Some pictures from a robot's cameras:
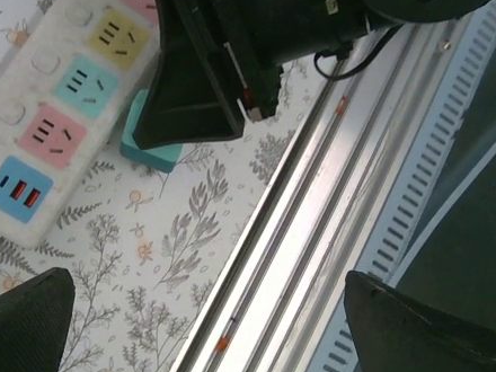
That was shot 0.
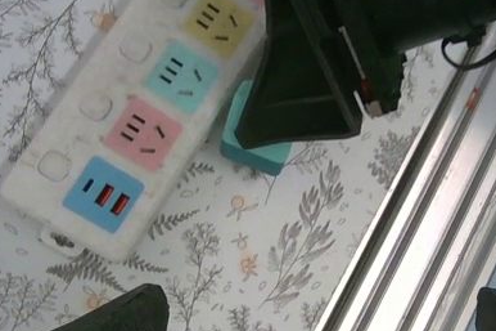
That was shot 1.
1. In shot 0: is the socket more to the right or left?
left
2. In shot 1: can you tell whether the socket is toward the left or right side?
left
